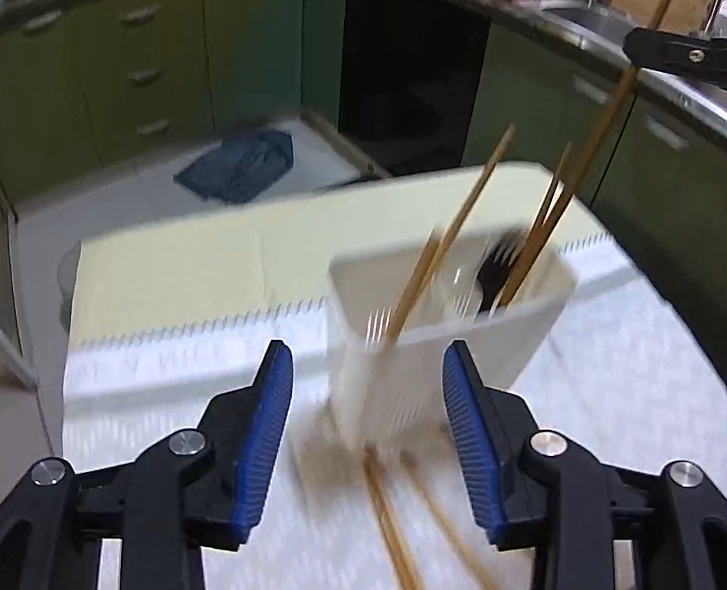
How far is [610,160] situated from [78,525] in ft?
3.375

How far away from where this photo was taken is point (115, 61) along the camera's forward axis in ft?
4.160

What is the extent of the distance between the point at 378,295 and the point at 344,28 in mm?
1424

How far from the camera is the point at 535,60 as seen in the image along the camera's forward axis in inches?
35.32

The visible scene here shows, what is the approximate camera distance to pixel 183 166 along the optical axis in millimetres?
1699

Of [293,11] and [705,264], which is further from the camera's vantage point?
[293,11]

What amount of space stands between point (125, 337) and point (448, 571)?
0.332 metres

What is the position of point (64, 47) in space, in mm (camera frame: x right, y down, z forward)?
(-957, -751, 1116)

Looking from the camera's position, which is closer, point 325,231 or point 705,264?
point 325,231

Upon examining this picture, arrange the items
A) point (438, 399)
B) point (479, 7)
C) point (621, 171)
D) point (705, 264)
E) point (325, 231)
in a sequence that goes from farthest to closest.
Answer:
1. point (479, 7)
2. point (621, 171)
3. point (705, 264)
4. point (325, 231)
5. point (438, 399)

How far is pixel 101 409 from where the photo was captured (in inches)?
13.53

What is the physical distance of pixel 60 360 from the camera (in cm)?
112.5

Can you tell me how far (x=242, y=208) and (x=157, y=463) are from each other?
1.517 feet

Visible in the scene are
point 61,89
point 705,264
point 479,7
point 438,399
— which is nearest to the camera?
point 438,399

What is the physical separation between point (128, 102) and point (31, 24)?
48.1 cm

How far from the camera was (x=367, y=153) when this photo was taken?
65.03 inches

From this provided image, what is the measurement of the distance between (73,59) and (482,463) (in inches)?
64.45

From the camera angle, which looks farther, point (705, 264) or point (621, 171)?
point (621, 171)

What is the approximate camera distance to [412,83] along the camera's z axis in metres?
1.268

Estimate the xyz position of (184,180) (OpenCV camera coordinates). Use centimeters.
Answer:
(-67.8, -42.0, 164.7)

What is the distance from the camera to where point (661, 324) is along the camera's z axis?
0.440m

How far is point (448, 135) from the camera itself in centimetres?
125.6

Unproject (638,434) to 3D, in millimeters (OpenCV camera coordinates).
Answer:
(244, 132, 359)
